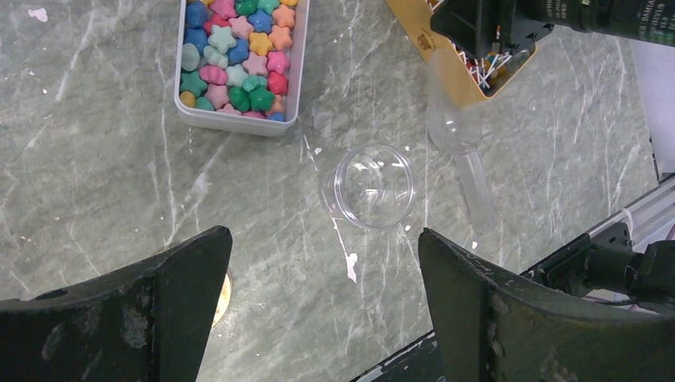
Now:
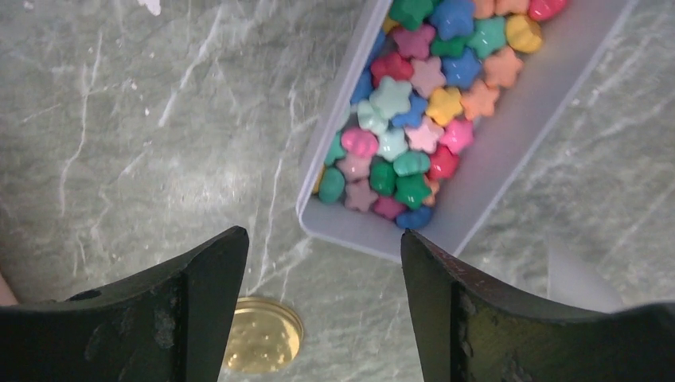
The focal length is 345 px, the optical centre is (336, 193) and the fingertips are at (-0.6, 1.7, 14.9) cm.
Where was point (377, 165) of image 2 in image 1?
[232, 91]
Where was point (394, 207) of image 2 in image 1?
[255, 116]
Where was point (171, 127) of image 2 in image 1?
[67, 100]
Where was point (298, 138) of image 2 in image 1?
[171, 90]
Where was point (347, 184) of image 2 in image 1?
[216, 109]
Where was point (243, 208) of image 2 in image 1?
[142, 157]
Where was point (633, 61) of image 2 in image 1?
[358, 8]
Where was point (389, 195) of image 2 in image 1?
[248, 108]
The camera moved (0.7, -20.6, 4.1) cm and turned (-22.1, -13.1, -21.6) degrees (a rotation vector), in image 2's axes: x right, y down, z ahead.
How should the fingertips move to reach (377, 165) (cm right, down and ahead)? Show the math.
Same point in image 1: (232, 91)
Lens distortion: small
Without the rotation = (232, 91) rotated by (22.1, 13.1, 21.6) degrees = (380, -98)
Shift in y = -98 − 165 = -263 px
Pixels from centre = -98 − 193 = -291 px
Depth = (focal length × move down − pixels from centre × move ahead) ÷ shift = (345 × (-20.6) − (-291) × 4.1) ÷ (-263) = (-7107 − (-1193.1)) ÷ (-263) = -5913.9 ÷ (-263) = 22.5 cm
Right of the camera = (x − centre x) × depth ÷ focal length = (377 − 336) × 22.5 ÷ 345 = 2.7 cm
Down from the camera = (y − centre y) × depth ÷ focal length = (165 − 193) × 22.5 ÷ 345 = -1.8 cm
Offset = (right, down, depth) − fingertips = (2.7, -1.8, 22.5) − (-0.6, 1.7, 14.9) = (3.3, -3.5, 7.6) cm
Would the fingertips close on that exact spot? no
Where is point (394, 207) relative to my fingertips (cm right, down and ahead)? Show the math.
Same point in image 1: (255, 116)
Lens distortion: small
Without the rotation = (255, 116) rotated by (22.1, 13.1, 21.6) degrees = (395, -55)
Shift in y = -55 − 207 = -262 px
Pixels from centre = -55 − 193 = -248 px
Depth = (focal length × move down − pixels from centre × move ahead) ÷ shift = (345 × (-20.6) − (-248) × 4.1) ÷ (-262) = (-7107 − (-1016.8)) ÷ (-262) = -6090.2 ÷ (-262) = 23.2 cm
Right of the camera = (x − centre x) × depth ÷ focal length = (394 − 336) × 23.2 ÷ 345 = 3.9 cm
Down from the camera = (y − centre y) × depth ÷ focal length = (207 − 193) × 23.2 ÷ 345 = 0.9 cm
Offset = (right, down, depth) − fingertips = (3.9, 0.9, 23.2) − (-0.6, 1.7, 14.9) = (4.5, -0.8, 8.3) cm
Would the fingertips close on that exact spot? no
